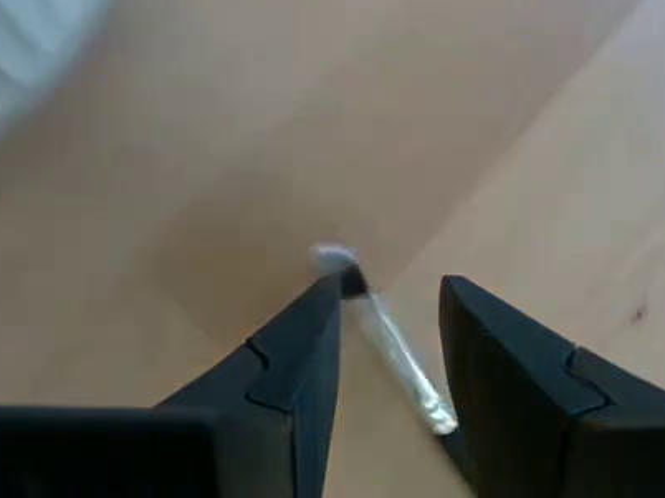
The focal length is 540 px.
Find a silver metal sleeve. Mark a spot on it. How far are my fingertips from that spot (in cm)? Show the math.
Where the fingertips would meet: pixel (374, 298), depth ≈ 11.0 cm
Silver metal sleeve: pixel (382, 333), depth ≈ 13.4 cm
Forward = object depth − fingertip depth = 13.4 − 11.0 = 2.4 cm
Right of the fingertips ≈ 0.5 cm
Down from the fingertips ≈ 1.3 cm
Total distance = √(forward² + right² + down²) = √(2.4² + 0.5² + 1.3²) = 2.8 cm
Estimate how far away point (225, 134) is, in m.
0.123
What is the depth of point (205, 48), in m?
0.121
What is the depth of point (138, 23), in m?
0.116
